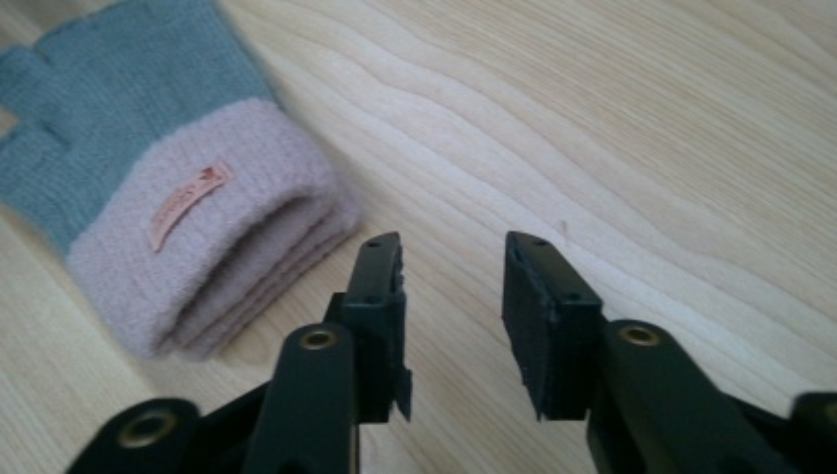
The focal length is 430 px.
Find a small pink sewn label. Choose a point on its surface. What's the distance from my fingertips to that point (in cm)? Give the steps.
Where the fingertips would meet: at (451, 261), depth ≈ 11.2 cm
Small pink sewn label: at (216, 172), depth ≈ 12.7 cm
Ahead = object depth - fingertip depth = 12.7 - 11.2 = 1.5 cm
Right of the fingertips ≈ -6.9 cm
Down from the fingertips ≈ -2.6 cm
Straight-line distance = sqrt(ahead^2 + right^2 + down^2) = sqrt(1.5^2 + (-6.9)^2 + (-2.6)^2) = 7.5 cm
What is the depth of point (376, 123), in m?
0.18
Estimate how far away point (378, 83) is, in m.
0.18
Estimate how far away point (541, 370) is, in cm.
7.9
